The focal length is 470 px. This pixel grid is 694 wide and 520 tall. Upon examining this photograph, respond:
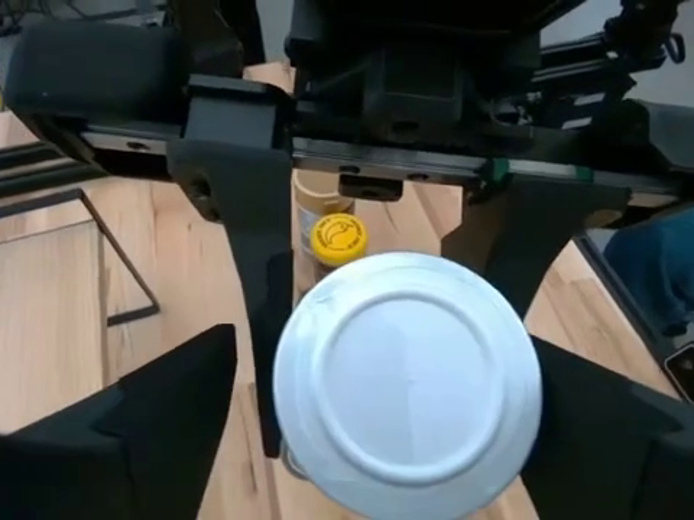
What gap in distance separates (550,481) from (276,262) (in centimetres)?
7.2

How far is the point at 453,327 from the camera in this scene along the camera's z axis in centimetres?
7.9

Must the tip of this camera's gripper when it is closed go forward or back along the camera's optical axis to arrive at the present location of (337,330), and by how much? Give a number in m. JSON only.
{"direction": "back", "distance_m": 0.033}

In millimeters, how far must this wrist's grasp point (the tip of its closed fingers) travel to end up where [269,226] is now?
36

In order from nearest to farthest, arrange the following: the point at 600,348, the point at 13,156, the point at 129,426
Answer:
the point at 129,426
the point at 600,348
the point at 13,156

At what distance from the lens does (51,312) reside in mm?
306

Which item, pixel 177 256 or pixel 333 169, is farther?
pixel 177 256

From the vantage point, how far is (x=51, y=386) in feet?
0.908

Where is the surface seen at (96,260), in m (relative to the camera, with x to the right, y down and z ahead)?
(-0.185, 0.000, 0.332)

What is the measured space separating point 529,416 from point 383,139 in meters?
0.078

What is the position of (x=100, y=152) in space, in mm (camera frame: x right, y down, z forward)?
(-72, -31, 132)

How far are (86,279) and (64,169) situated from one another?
0.335 m

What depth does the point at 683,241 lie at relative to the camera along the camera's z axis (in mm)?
619

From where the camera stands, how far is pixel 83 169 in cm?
57.6

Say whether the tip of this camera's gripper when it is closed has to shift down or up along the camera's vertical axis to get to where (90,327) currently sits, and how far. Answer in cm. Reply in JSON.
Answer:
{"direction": "down", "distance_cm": 2.5}

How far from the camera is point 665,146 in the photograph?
11.3 centimetres

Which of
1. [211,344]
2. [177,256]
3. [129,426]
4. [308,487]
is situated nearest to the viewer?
[129,426]

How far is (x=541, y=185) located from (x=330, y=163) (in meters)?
0.055

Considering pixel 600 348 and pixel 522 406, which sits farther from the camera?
pixel 600 348

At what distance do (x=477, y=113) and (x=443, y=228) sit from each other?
0.425 meters

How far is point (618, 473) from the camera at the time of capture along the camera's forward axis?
66 mm

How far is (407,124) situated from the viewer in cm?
11.7

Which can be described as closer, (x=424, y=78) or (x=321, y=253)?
(x=424, y=78)

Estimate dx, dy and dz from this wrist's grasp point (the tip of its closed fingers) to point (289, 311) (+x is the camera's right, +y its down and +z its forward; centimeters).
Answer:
(-1.7, -0.8, 0.5)

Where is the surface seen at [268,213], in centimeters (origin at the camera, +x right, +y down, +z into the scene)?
(-1.9, -1.1, 11.2)

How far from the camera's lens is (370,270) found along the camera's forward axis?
0.082 m

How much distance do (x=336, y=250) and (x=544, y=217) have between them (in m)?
0.281
